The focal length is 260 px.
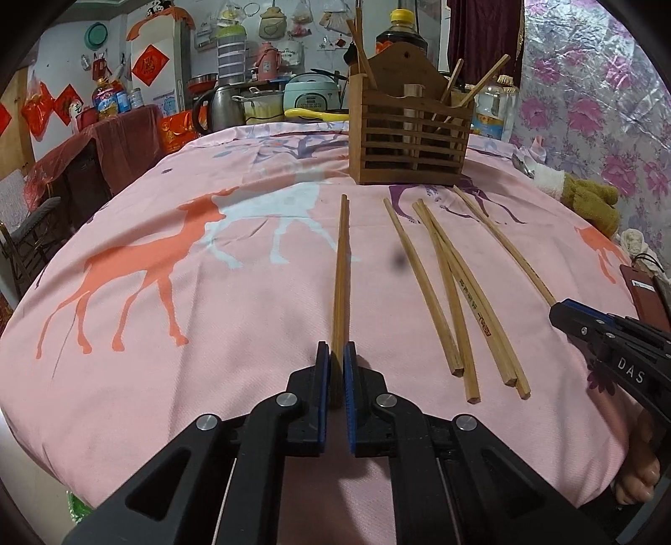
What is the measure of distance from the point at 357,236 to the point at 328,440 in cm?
15.8

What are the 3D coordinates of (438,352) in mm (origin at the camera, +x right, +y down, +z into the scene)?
(56, 37, 131)

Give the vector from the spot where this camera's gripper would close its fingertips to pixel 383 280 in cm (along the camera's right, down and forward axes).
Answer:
(3.2, -3.8, 4.1)

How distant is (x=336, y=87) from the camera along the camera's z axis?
76.0 centimetres

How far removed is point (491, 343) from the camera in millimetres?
131

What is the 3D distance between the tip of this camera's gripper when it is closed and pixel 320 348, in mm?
18

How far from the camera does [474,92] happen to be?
0.21 m

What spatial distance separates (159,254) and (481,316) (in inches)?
10.12

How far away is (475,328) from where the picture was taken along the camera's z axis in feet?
0.46

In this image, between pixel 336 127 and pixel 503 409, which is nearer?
pixel 503 409

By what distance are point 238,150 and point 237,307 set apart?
1.359 ft

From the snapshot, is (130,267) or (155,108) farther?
(155,108)

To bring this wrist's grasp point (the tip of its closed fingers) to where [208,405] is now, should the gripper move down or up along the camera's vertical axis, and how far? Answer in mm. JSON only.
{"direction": "down", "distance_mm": 22}

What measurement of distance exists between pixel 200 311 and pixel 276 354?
60mm

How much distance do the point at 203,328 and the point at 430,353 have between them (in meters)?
0.13

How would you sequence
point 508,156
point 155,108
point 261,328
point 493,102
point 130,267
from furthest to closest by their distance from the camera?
point 155,108, point 493,102, point 508,156, point 130,267, point 261,328

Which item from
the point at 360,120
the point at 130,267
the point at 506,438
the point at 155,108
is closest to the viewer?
the point at 506,438

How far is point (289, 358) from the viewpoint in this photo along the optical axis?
126 mm

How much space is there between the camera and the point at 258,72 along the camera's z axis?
1.49 metres

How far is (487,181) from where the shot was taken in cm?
33.9

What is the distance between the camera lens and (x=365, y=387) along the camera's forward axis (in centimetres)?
8.6

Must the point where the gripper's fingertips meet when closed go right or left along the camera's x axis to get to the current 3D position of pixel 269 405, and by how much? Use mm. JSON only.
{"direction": "left", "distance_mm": 20}

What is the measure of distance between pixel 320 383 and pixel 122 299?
172mm

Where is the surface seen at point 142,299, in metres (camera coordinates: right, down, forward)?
(-0.140, 0.010, 0.148)

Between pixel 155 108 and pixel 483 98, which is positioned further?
pixel 155 108

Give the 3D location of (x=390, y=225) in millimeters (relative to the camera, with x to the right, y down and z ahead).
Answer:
(48, -54, 225)

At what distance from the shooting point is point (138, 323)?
134 millimetres
